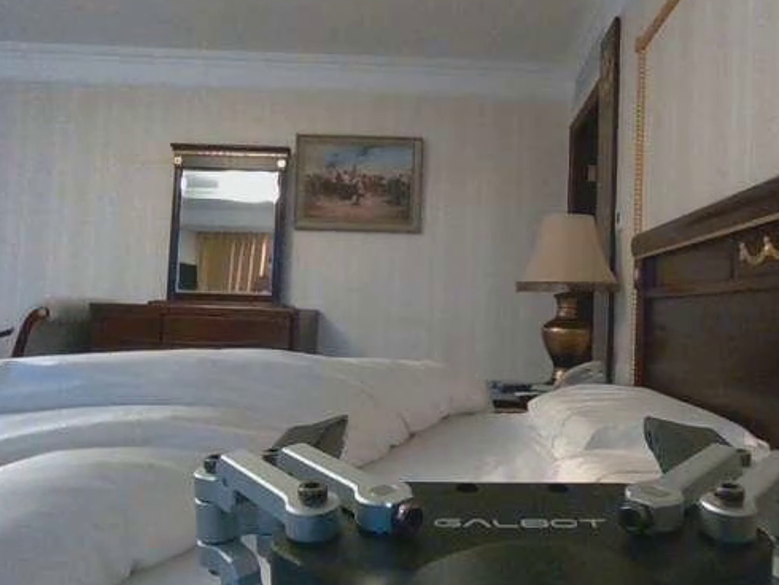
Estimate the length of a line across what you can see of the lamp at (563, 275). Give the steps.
Actual size ≈ 56.2 cm
Edges: (543, 220), (589, 347)
Size in pixels = √((589 - 543)² + (347 - 220)²) = 135 px
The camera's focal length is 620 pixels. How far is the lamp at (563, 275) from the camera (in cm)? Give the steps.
Distance = focal length · actual size / size in pixels = 620 · 56.2 / 135 = 258.1 cm
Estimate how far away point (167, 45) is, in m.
3.744
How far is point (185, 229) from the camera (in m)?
3.793
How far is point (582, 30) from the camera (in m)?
3.401
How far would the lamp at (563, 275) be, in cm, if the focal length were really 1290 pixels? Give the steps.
Distance = focal length · actual size / size in pixels = 1290 · 56.2 / 135 = 537.0 cm
